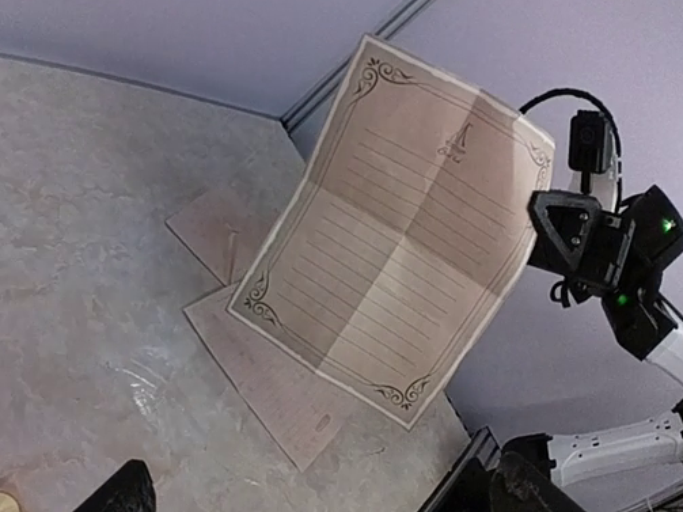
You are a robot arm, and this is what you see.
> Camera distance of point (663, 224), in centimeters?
Approximately 38.8 cm
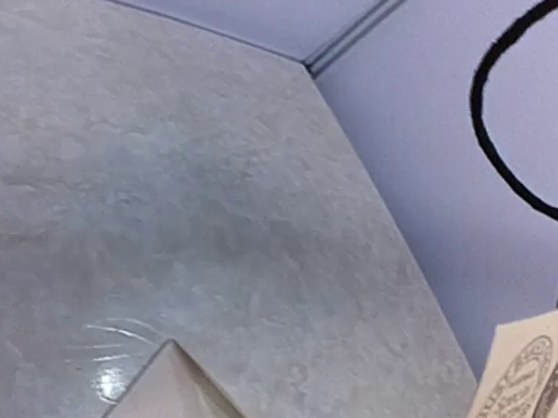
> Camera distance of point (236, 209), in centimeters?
Approximately 53.3 cm
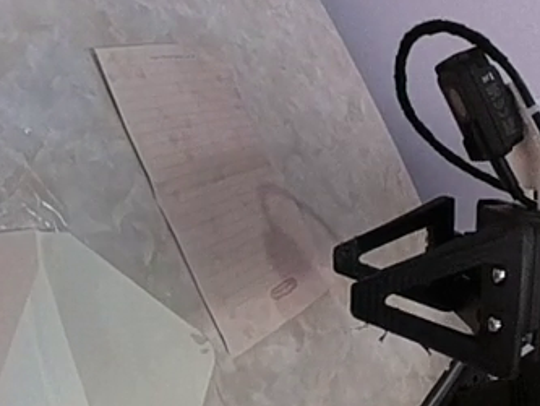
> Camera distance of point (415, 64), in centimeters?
Approximately 71.9 cm
